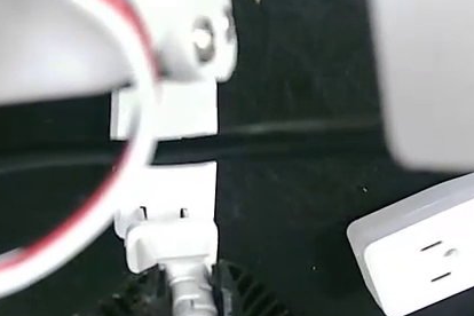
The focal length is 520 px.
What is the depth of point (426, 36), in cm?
14.5
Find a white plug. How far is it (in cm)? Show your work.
Location: (445, 239)
Opposite edges: (431, 188), (473, 285)
Span in the image = √((473 − 431)² + (285 − 188)²) = 106 px
Real span ≈ 3.2 cm
Depth = focal length × real span ÷ span in the image = 520 × 3.2 ÷ 106 = 15.7 cm
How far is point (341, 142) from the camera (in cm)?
15.9
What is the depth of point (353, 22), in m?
0.143
